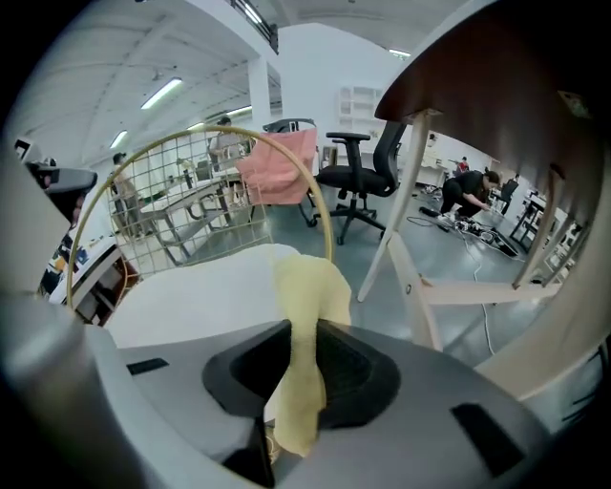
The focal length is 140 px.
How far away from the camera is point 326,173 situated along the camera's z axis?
2.851 ft

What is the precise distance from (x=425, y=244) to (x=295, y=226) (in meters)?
1.18

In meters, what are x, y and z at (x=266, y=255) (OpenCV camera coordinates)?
(-0.074, 0.014, 0.264)

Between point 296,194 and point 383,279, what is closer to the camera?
point 383,279

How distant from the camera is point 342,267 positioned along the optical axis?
0.88 meters

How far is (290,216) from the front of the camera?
58.29 inches

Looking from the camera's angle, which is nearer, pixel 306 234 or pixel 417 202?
pixel 306 234

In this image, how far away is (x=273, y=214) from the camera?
5.097 feet

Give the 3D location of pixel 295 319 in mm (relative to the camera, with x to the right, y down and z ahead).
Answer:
(-8, 54, 102)

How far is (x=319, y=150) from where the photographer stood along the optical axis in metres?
2.23

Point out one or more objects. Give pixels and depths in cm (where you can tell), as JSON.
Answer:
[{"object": "cloth", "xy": [306, 307], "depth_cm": 10.6}, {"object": "seat", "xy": [200, 296]}]

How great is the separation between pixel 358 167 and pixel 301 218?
79.9cm

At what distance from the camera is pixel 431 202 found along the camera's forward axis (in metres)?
1.86

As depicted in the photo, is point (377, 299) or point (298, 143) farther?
point (298, 143)

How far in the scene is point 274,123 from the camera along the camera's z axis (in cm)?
150.9

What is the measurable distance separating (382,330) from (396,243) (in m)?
0.46

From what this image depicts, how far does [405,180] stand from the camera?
0.847 ft

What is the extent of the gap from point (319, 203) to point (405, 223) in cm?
152.3
